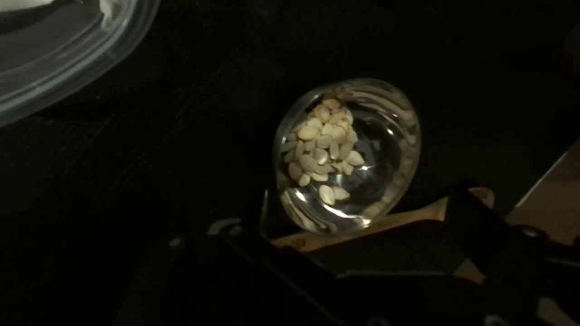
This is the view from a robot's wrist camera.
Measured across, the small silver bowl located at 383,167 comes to 11.4 cm.
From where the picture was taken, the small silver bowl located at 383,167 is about 27.4 cm away.
